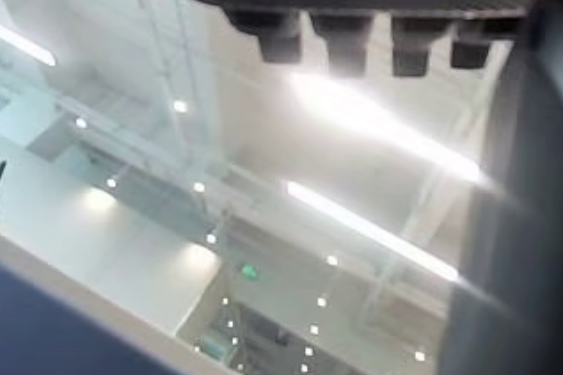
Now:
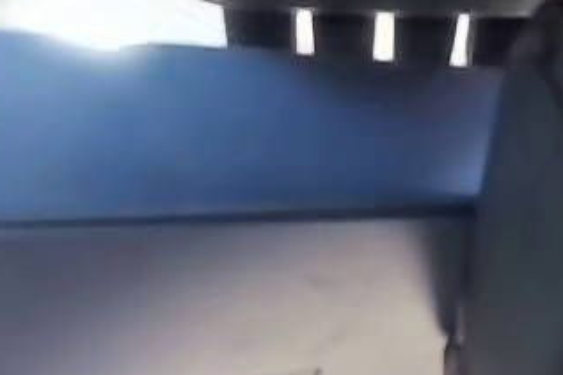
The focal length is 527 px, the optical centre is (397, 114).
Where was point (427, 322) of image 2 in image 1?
out of view
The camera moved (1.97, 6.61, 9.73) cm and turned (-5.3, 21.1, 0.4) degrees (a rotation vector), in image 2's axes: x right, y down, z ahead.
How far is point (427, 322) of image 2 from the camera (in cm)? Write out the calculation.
In image 1: out of view, so can't triangulate
Depth by eye ≈ 8.4 cm
